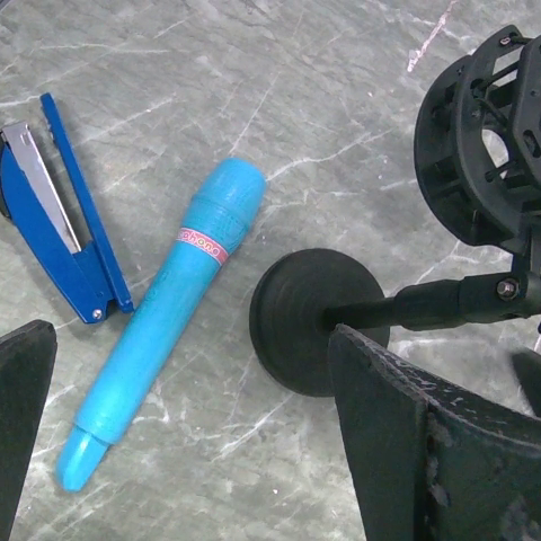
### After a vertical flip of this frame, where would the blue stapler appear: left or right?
left

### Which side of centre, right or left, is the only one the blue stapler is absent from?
right

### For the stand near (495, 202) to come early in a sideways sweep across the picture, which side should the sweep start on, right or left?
right

